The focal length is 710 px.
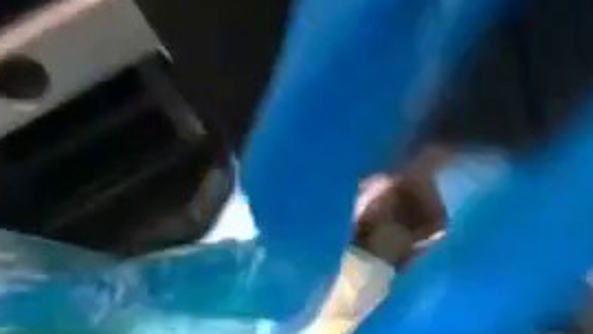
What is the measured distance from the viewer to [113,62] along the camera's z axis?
0.103 metres

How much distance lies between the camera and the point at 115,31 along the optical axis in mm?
100

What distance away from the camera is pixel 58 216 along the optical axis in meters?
0.119

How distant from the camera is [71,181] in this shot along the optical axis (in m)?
0.116

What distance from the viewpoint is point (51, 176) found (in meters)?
0.114

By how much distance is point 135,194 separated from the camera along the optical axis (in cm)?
11.8

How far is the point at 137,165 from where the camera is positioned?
11.6 cm

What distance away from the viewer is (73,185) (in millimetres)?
117

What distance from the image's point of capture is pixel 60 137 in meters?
0.110
